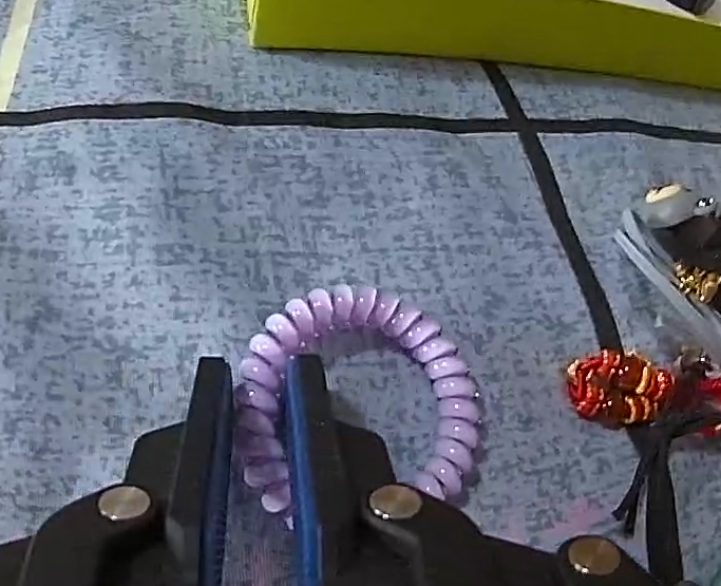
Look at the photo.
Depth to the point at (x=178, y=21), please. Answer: About 18.5 cm.
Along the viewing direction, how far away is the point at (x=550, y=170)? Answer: It's roughly 18.6 cm from the lens.
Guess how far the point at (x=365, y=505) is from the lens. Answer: Maybe 8.1 cm.
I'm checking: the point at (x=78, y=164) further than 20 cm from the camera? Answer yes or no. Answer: No.
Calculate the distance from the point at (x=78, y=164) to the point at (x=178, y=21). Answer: I get 6.7 cm.
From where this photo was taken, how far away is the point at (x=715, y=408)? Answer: Maybe 14.3 cm.
